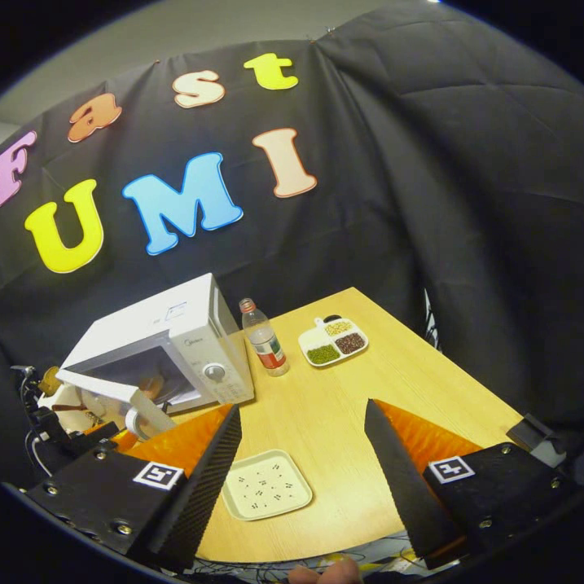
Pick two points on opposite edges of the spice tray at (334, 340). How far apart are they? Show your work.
Physical size: about 15.2 cm
Opposite edges: (302, 350), (357, 327)
Size in pixels = sqrt((357 - 302)^2 + (350 - 327)^2) = 60 px
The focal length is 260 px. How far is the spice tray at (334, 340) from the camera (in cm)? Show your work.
Depth = focal length * physical size / size in pixels = 260 * 15.2 / 60 = 65.9 cm
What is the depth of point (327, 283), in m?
0.923
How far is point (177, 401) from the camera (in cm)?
51.6
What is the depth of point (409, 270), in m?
0.941
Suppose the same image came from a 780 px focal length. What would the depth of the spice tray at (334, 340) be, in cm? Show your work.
Depth = focal length * physical size / size in pixels = 780 * 15.2 / 60 = 197.6 cm
